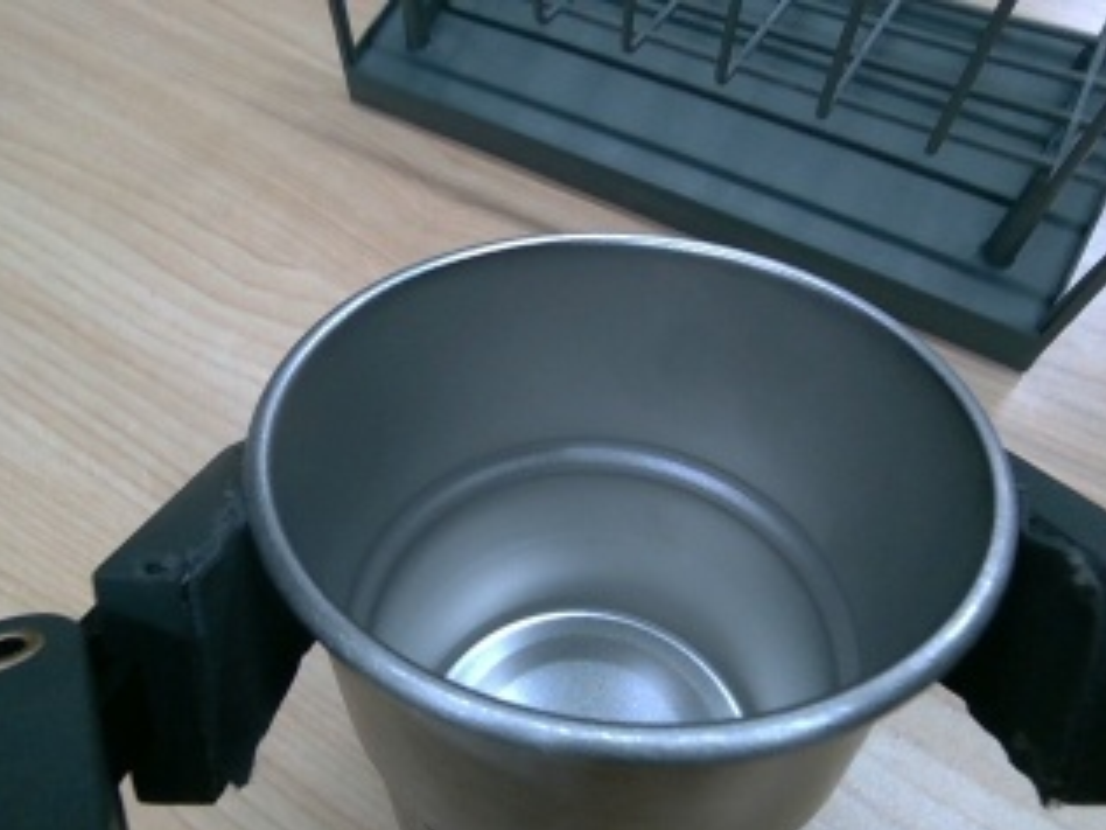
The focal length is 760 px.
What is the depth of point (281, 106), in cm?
26.6
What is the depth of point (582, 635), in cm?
12.7
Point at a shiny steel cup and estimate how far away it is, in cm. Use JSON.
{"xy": [631, 506], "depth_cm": 11.9}
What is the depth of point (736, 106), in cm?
22.5
